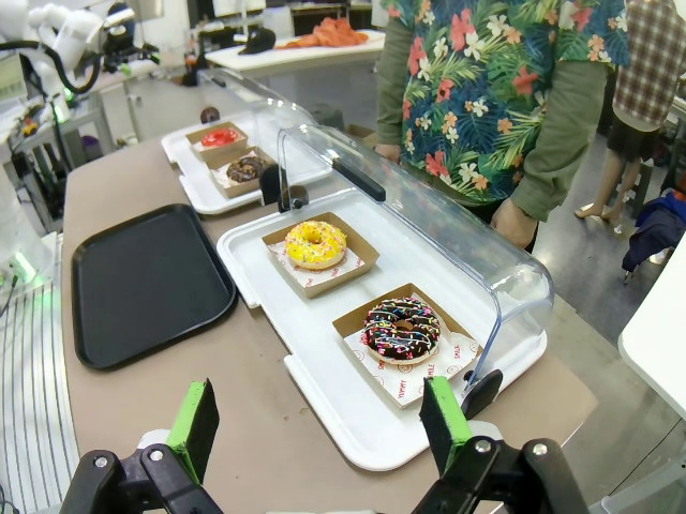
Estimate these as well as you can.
By my estimate, the black tray at column 144, row 283 is fifty-seven centimetres from the camera.
The distance from the camera to the point at column 232, row 391 comes out to forty-four centimetres.
The distance from the camera to the chocolate donut at column 243, row 168 is seventy-seven centimetres.
The distance from the camera to the point at column 334, row 34 comes out to one hundred sixty-six centimetres.
From the viewpoint of this photo, the point at column 535, row 36 is forty-nine centimetres away.
For the point at column 354, row 43 versus the point at column 269, row 66, closer to the camera is the point at column 269, row 66.
The segment joining the point at column 272, row 326 and the point at column 334, row 34 has a length of one hundred sixty-six centimetres.
Relative to the camera, the point at column 36, row 147 sits at a depth of one hundred ninety-seven centimetres.
